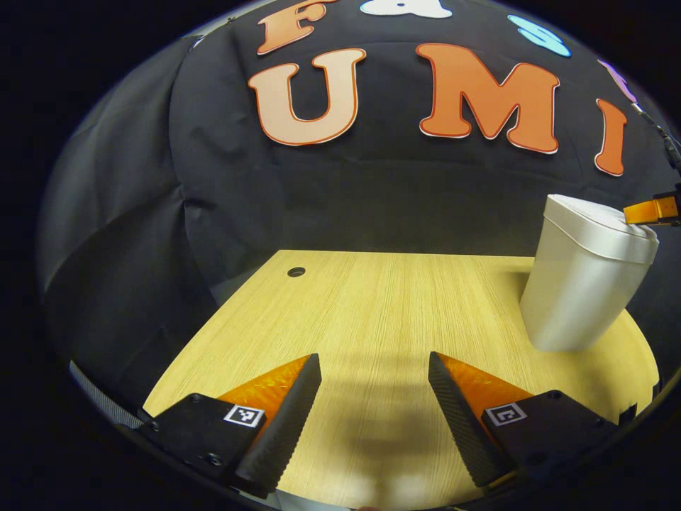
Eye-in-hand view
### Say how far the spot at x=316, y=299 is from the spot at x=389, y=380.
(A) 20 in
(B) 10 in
(B) 10 in

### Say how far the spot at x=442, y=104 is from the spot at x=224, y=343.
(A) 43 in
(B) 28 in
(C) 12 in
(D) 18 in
(B) 28 in

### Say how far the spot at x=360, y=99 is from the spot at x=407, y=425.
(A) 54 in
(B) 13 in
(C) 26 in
(C) 26 in

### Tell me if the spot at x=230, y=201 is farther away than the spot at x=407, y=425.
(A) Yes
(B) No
(A) Yes

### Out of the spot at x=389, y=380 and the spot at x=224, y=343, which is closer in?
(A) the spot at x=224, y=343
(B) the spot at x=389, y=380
(B) the spot at x=389, y=380

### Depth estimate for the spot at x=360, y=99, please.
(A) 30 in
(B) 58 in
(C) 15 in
(C) 15 in

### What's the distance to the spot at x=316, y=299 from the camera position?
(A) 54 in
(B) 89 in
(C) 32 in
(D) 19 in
(D) 19 in

